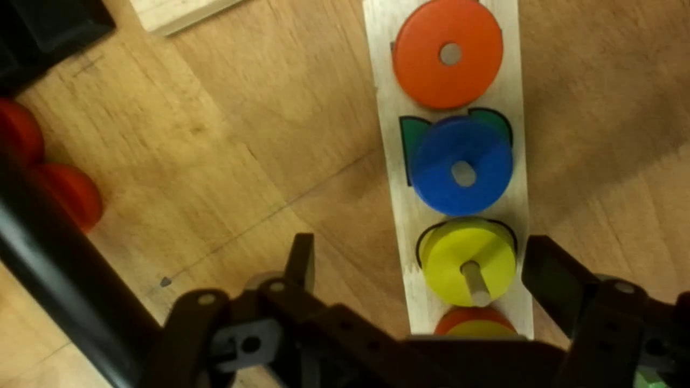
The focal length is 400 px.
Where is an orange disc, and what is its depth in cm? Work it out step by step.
Pixel: (426, 76)
Edges: (392, 54), (502, 54)
Apparent size = 502 − 392 = 110 px
Physical size ≈ 4.2 cm
Distance = focal length × physical size ÷ apparent size = 400 × 4.2 ÷ 110 = 15.3 cm
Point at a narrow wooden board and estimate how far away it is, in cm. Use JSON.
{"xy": [426, 315], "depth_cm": 19.8}
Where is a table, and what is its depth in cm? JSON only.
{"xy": [242, 178], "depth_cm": 18.6}
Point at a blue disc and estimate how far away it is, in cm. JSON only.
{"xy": [461, 167], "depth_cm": 16.1}
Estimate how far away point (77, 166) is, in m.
0.192
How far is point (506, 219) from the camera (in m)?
0.180
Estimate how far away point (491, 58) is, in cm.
15.0
